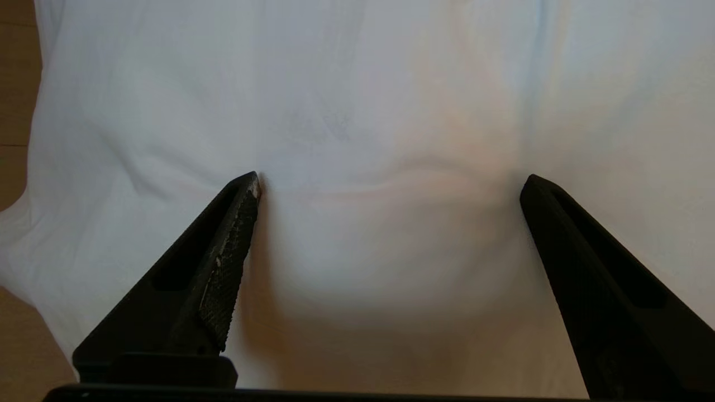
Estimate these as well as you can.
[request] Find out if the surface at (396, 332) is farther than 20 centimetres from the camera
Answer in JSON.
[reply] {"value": false}
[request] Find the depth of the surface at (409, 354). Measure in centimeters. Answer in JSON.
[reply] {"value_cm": 10.6}
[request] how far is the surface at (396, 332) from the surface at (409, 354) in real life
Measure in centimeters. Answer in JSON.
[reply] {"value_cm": 0.7}
